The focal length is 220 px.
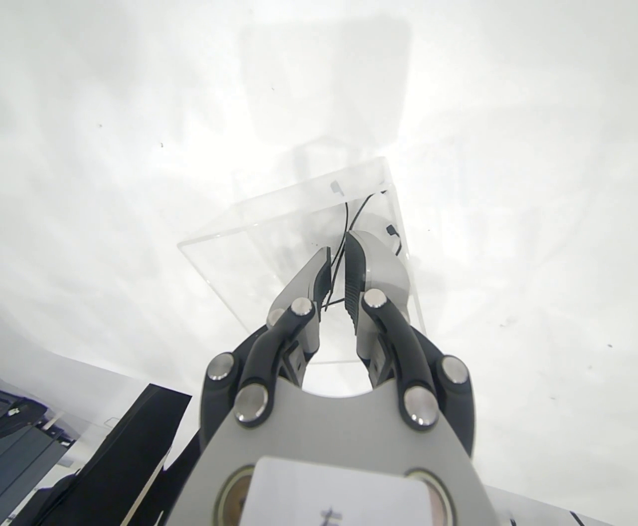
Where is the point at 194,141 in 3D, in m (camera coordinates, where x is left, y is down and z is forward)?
(0.074, -0.053, 0.113)

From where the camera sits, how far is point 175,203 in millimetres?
134

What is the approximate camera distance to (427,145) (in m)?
0.100

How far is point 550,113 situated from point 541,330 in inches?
5.18

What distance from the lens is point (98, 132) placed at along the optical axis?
11.8cm

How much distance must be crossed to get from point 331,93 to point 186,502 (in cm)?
13.2

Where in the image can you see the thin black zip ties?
(347,219)

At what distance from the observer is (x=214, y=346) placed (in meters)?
0.217

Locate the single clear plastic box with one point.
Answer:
(278, 214)

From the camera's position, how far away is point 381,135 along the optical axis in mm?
100

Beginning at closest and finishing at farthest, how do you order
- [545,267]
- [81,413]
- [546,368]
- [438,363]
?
[438,363]
[545,267]
[546,368]
[81,413]

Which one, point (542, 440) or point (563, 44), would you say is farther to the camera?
point (542, 440)

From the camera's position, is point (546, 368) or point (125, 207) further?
point (546, 368)

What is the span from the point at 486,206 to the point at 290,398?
0.383ft

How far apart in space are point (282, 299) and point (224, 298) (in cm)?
11.1

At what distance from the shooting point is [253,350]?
0.071 meters

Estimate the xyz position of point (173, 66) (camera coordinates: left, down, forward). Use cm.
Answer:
(7.2, -7.9, 9.8)

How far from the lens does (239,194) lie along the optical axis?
0.125m

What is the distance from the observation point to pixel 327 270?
0.104m
